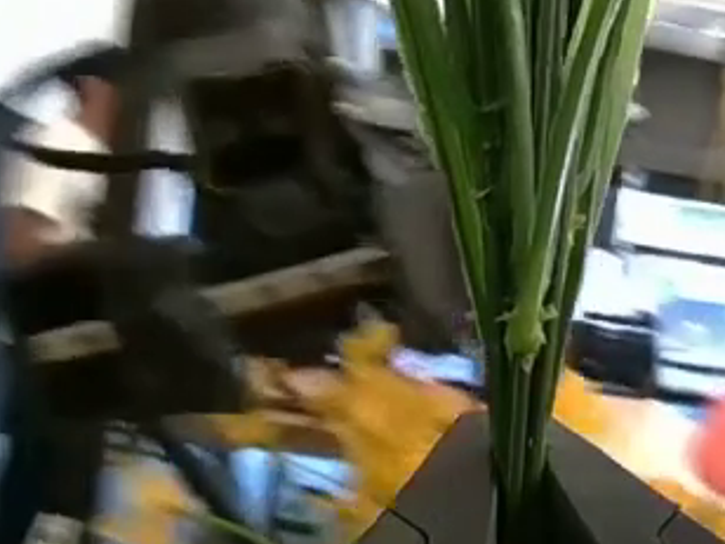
Along the camera's viewing axis, point x=443, y=281 is 239 millimeters out.
For point x=617, y=81 versus point x=220, y=100, closer to the camera is point x=617, y=81.
Point x=330, y=137 has a depth from the camera of 285 millimeters.
